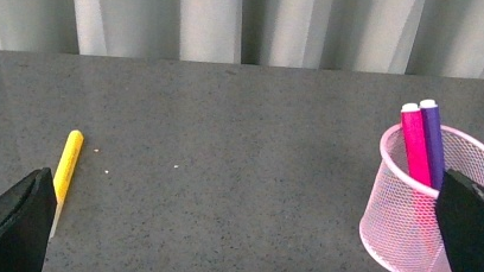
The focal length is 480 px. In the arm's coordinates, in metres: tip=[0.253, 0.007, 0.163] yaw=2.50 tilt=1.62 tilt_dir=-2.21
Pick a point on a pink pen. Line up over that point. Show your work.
Pink pen: at (413, 126)
Spot straight below the gripper: below the image
Gap right in the image ≈ 0.157 m
Gap up in the image ≈ 0.221 m
Image right, in the arm's axes = (cos(yaw), sin(yaw)) = (cos(2.50), sin(2.50)) = (-0.801, 0.598)
Image up, in the arm's axes = (-sin(yaw), cos(yaw)) = (-0.598, -0.801)
Move = gap right × image right + gap up × image up = 0.157 × (-0.801, 0.598) + 0.221 × (-0.598, -0.801) = (-0.258, -0.083) m
Target = tip + move = (0.253, 0.007) + (-0.258, -0.083) = (-0.005, -0.076) m
Length of the move = √((-0.258)² + (-0.083)²) = 0.271 m
Already lined up (within 0.02 m)? 0.271 ≥ 0.02, so no
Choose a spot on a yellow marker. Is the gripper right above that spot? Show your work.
Yellow marker: at (68, 153)
Spot straight below the gripper: below the image
Gap right in the image ≈ -0.131 m
Gap up in the image ≈ 0.308 m
Image right, in the arm's axes = (cos(yaw), sin(yaw)) = (cos(2.50), sin(2.50)) = (-0.801, 0.598)
Image up, in the arm's axes = (-sin(yaw), cos(yaw)) = (-0.598, -0.801)
Move = gap right × image right + gap up × image up = -0.131 × (-0.801, 0.598) + 0.308 × (-0.598, -0.801) = (-0.079, -0.325) m
Target = tip + move = (0.253, 0.007) + (-0.079, -0.325) = (0.174, -0.318) m
Length of the move = √((-0.079)² + (-0.325)²) = 0.334 m
Lined up (within 0.02 m)? 0.334 ≥ 0.02, so no
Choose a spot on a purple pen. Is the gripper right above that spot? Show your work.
Purple pen: at (431, 112)
Spot straight below the gripper: below the image
Gap right in the image ≈ 0.170 m
Gap up in the image ≈ 0.225 m
Image right, in the arm's axes = (cos(yaw), sin(yaw)) = (cos(2.50), sin(2.50)) = (-0.801, 0.598)
Image up, in the arm's axes = (-sin(yaw), cos(yaw)) = (-0.598, -0.801)
Move = gap right × image right + gap up × image up = 0.170 × (-0.801, 0.598) + 0.225 × (-0.598, -0.801) = (-0.271, -0.079) m
Target = tip + move = (0.253, 0.007) + (-0.271, -0.079) = (-0.018, -0.072) m
Length of the move = √((-0.271)² + (-0.079)²) = 0.282 m
Lined up (within 0.02 m)? 0.282 ≥ 0.02, so no
